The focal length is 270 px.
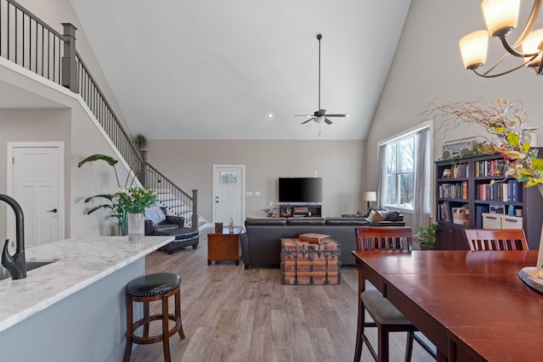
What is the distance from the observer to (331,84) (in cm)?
709

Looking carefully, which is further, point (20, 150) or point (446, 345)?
point (20, 150)

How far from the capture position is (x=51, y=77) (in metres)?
6.00

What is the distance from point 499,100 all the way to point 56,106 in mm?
5106

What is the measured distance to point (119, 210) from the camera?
4697 millimetres

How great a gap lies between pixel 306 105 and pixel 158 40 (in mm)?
4061

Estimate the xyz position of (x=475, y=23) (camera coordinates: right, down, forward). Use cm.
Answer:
(314, -242, 417)

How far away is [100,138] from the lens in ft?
15.9

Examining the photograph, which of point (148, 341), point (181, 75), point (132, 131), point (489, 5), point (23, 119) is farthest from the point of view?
point (132, 131)

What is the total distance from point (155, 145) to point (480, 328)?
9415 mm

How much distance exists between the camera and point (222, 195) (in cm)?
892

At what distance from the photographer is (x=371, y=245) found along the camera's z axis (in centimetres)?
212

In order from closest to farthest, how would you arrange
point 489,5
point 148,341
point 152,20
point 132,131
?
point 489,5, point 148,341, point 152,20, point 132,131

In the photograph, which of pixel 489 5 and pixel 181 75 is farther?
pixel 181 75

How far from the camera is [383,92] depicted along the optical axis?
726 cm

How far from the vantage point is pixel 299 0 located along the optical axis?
17.9ft

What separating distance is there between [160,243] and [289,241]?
2.24m

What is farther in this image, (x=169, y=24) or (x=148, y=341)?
(x=169, y=24)

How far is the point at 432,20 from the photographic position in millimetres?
5108

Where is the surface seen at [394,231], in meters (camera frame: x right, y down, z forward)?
(0.97, 0.40, 2.15)

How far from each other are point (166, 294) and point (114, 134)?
5.68 metres

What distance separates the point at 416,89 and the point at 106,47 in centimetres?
732

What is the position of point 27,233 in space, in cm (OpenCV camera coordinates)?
(-383, 83, 427)
